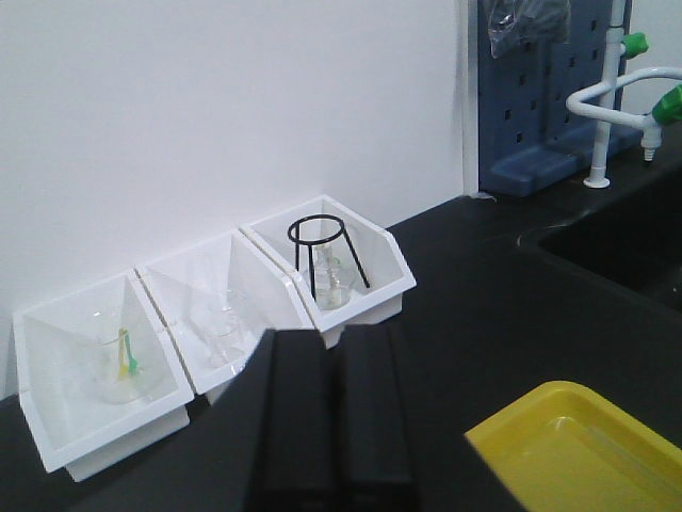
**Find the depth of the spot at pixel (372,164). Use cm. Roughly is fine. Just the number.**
90

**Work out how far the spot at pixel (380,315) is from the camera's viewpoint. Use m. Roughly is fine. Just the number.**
0.73

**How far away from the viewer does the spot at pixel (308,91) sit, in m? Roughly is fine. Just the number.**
0.79

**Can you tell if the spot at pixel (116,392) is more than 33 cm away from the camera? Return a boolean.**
true

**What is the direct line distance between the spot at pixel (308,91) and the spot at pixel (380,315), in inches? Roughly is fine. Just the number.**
14

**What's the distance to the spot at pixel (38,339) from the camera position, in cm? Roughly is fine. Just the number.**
66

